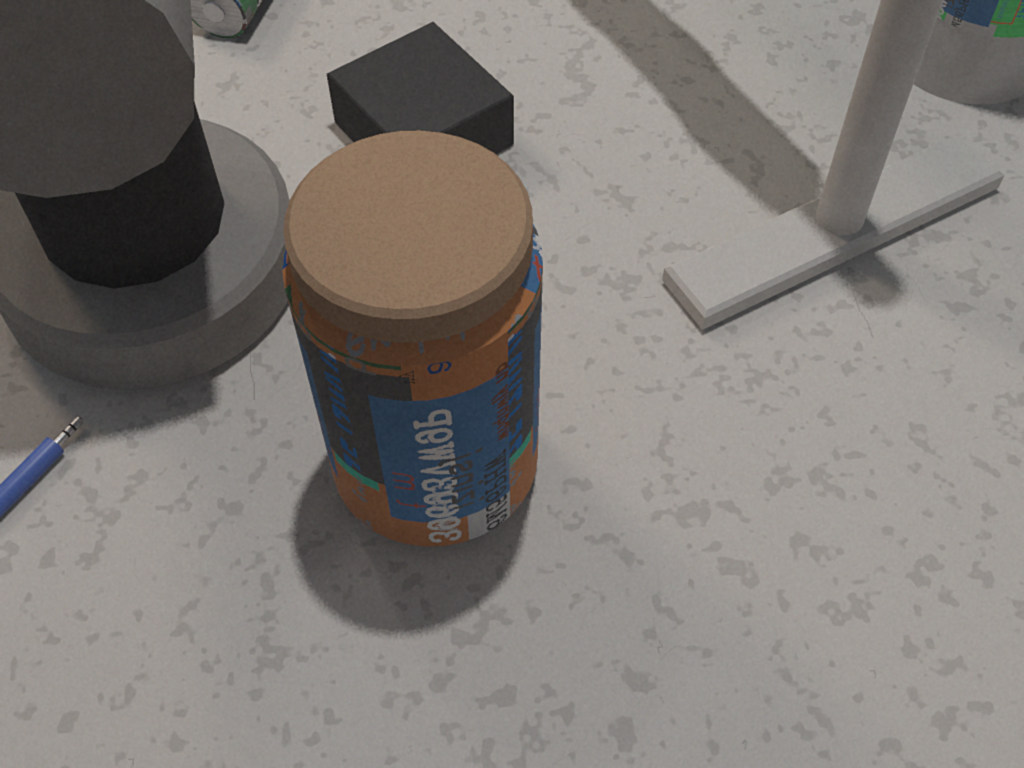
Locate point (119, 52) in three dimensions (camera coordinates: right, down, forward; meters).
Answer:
(-0.117, -0.099, 0.359)

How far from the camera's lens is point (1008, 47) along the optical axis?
21.35 inches

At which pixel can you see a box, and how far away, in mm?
[422,92], 532 mm

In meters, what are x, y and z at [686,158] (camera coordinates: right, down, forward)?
(0.080, -0.103, 0.552)

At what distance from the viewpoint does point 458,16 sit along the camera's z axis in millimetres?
608

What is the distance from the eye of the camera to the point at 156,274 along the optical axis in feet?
1.527

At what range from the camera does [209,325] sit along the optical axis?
0.464 metres

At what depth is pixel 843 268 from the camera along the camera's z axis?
20.30 inches

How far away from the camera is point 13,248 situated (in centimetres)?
47.8

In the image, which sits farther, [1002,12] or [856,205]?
[1002,12]

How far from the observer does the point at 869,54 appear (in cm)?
43.9

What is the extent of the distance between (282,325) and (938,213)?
288 mm

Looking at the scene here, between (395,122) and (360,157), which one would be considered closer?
(360,157)

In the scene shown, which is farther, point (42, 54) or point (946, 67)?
point (946, 67)

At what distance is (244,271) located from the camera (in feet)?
1.546

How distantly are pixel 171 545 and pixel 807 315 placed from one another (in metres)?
0.270

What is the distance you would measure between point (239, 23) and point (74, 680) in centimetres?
32.8

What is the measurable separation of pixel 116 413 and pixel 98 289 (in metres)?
0.049
